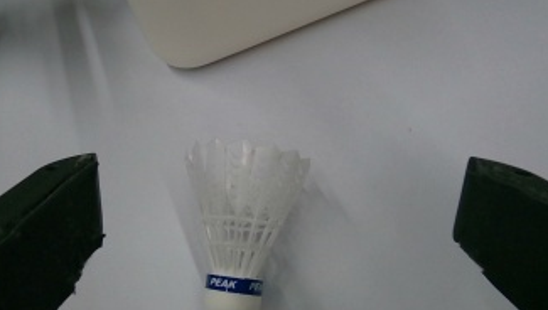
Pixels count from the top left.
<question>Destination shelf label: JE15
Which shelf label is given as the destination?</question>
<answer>The destination shelf label is JE15.</answer>
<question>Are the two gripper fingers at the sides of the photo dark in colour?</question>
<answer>Yes, both gripper fingers are dark.</answer>
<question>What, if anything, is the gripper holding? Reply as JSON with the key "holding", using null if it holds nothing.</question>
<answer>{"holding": null}</answer>
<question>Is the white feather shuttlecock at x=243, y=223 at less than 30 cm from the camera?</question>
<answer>Yes</answer>
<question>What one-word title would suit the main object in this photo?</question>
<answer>Shuttlecock</answer>
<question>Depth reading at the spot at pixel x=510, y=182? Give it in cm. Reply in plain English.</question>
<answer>7.2 cm, roughly.</answer>
